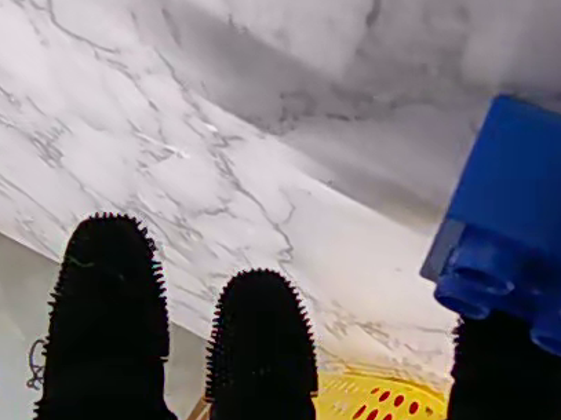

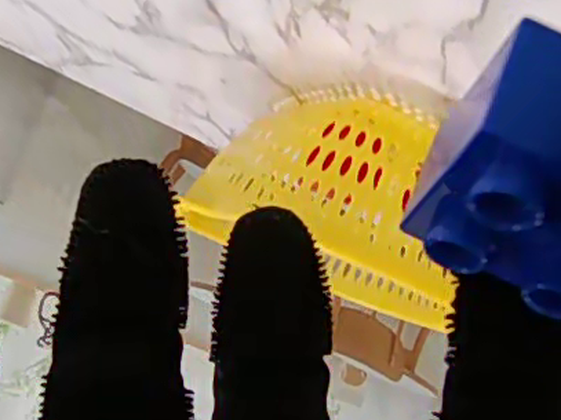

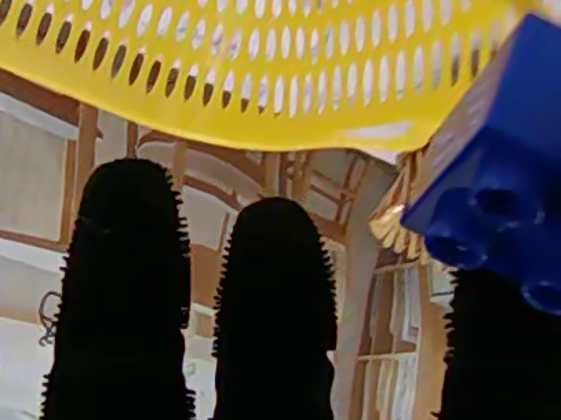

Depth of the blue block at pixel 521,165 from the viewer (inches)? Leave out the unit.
3.4
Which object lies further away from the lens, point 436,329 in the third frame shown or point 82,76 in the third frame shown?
point 436,329 in the third frame shown
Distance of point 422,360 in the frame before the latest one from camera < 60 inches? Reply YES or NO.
YES
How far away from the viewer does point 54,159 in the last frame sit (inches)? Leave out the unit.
25.3
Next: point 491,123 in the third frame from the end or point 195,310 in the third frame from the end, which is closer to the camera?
point 491,123 in the third frame from the end
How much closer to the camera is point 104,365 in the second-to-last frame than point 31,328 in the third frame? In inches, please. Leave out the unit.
19.8
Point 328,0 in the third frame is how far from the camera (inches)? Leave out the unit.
9.6
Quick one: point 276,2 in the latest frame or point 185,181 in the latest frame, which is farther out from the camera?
point 185,181 in the latest frame
